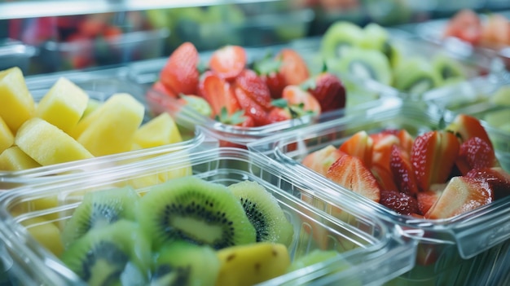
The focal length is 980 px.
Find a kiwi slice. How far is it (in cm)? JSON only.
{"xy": [195, 214], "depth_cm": 41.2}
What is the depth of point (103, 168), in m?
0.46
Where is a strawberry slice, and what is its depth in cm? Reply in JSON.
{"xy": [460, 197], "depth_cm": 46.2}
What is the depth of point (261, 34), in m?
0.70
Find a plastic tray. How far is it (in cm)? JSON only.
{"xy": [233, 131], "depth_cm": 52.9}
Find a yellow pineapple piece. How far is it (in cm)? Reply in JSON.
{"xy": [48, 143], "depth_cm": 45.6}
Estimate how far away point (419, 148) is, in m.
0.50
